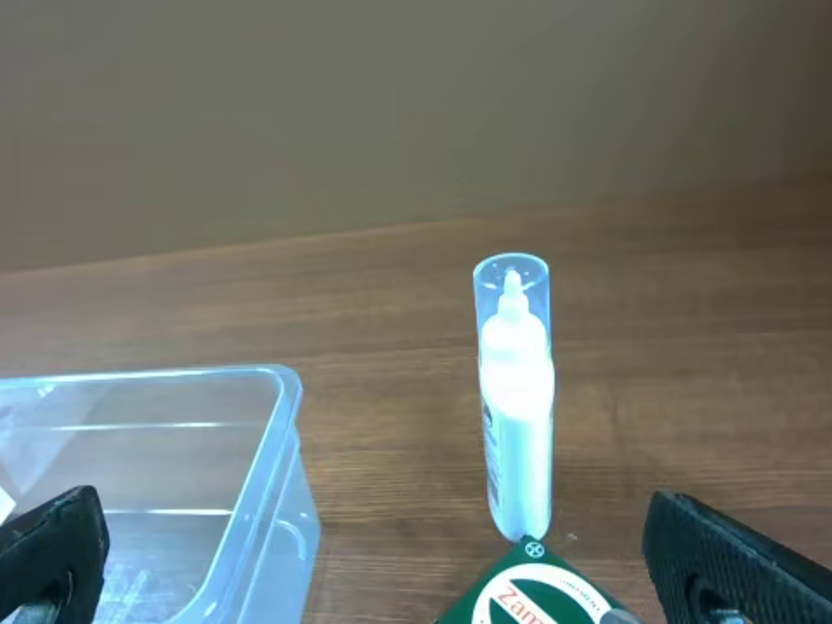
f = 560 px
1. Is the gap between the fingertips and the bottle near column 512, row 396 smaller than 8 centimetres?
no
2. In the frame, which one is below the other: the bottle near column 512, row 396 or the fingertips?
In the frame, the fingertips are below the bottle near column 512, row 396.
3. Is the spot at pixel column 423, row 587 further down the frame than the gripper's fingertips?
Yes.
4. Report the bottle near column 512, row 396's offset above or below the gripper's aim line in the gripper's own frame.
Go 4.9 centimetres down.
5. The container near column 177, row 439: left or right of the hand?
That's left.
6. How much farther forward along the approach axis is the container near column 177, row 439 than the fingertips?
The container near column 177, row 439 is 17.0 centimetres ahead.
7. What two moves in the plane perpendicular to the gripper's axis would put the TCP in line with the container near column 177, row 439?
Move 11.4 centimetres left and 11.5 centimetres down.
